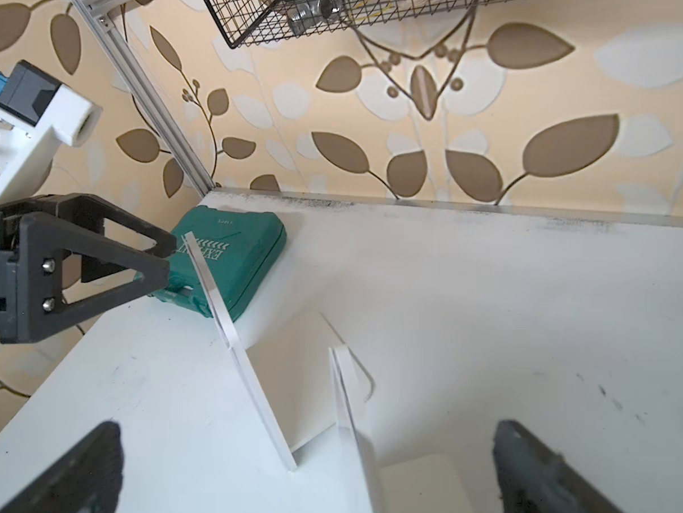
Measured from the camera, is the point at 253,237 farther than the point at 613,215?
yes

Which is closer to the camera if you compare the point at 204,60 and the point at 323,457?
the point at 323,457

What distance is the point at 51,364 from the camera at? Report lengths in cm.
around 71.3 centimeters

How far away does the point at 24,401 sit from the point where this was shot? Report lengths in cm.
around 68.3 centimeters

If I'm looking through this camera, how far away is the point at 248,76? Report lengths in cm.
around 62.8 centimeters

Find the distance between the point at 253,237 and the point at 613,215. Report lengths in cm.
around 51.0 centimeters

